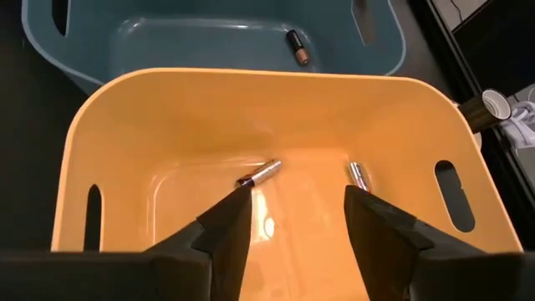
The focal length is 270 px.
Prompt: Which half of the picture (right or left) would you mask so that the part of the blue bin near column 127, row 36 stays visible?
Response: right

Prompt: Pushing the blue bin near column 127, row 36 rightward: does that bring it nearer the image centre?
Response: yes

